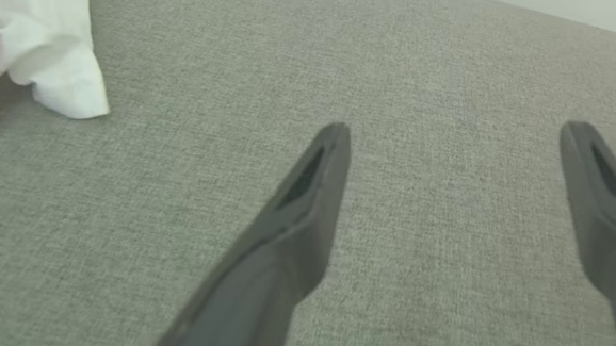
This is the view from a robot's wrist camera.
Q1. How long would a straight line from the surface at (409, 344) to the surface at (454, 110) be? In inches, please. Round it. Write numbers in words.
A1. Five inches.

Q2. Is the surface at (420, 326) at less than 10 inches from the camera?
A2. Yes.

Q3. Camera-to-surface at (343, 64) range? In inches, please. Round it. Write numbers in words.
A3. Eleven inches.

